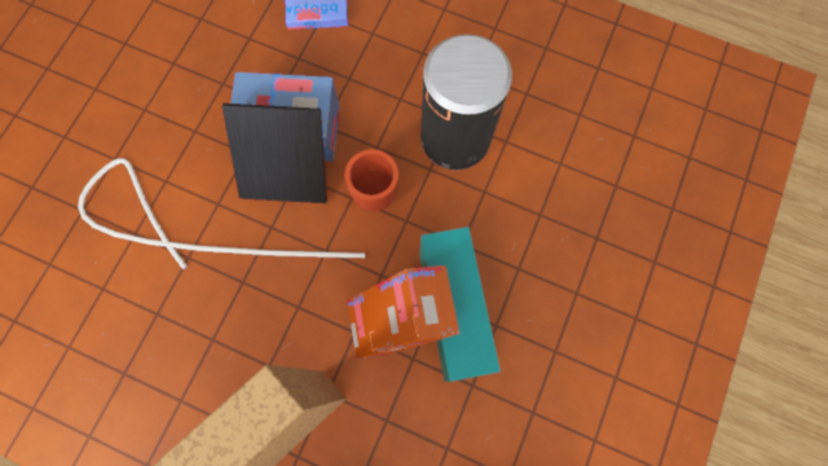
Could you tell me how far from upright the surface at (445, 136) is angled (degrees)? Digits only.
0

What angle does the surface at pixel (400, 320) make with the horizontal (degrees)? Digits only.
60

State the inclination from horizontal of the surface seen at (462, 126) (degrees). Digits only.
90

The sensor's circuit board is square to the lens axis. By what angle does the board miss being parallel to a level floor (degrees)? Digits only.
15

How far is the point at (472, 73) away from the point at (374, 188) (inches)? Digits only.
6

